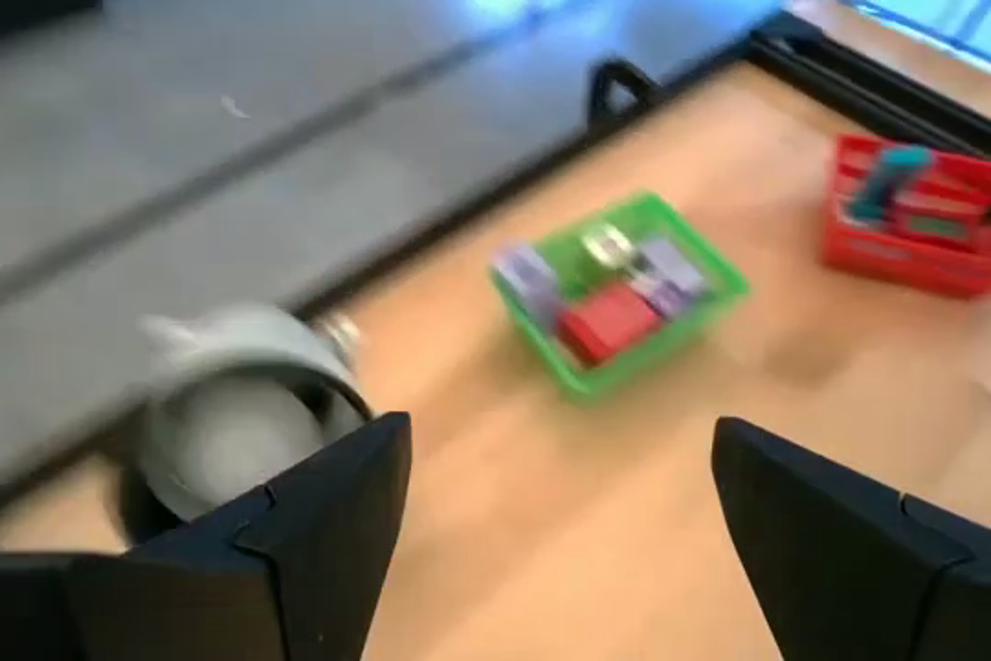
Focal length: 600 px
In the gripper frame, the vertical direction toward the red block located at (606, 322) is down.
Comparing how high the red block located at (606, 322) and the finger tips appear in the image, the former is higher.
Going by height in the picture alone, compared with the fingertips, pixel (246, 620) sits lower.
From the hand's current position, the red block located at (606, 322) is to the right.
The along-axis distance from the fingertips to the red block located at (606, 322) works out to 28.1 cm.
